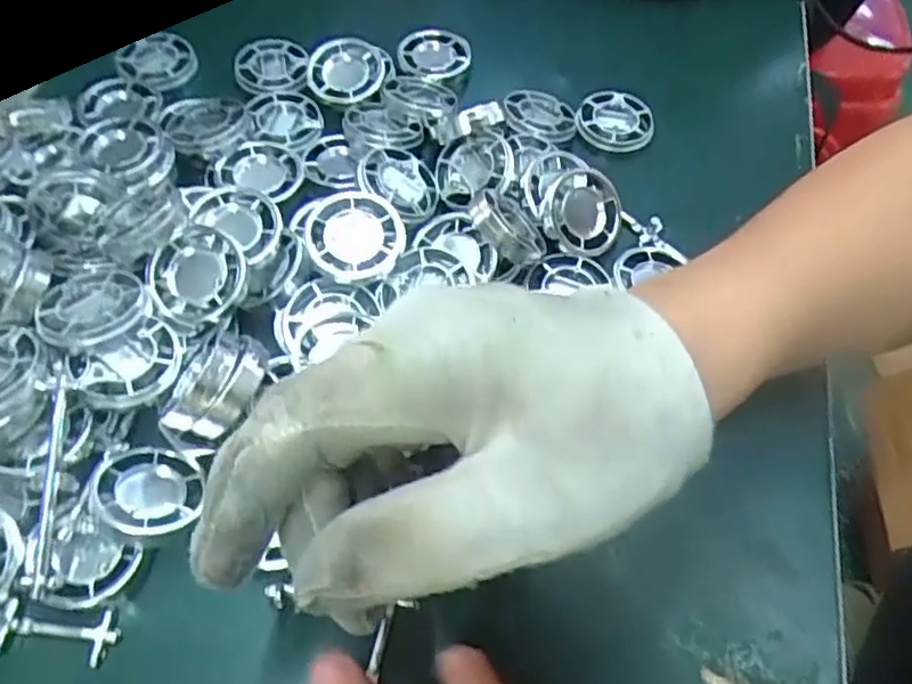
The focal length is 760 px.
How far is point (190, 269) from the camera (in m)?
0.294
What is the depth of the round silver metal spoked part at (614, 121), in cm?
39.7
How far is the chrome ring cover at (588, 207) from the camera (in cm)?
34.4
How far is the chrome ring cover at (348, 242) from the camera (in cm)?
31.0
